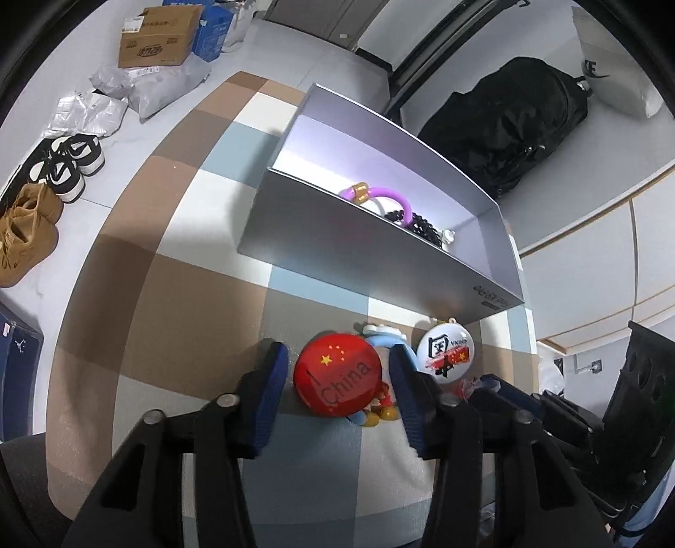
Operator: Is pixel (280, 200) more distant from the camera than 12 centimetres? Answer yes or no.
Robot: no
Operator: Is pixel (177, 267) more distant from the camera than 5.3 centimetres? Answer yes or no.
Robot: yes
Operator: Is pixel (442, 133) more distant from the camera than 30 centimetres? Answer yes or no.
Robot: yes
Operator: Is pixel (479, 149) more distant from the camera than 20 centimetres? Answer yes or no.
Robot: yes
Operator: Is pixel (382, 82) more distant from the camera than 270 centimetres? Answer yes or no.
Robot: no
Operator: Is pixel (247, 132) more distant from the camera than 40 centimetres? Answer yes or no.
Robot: no
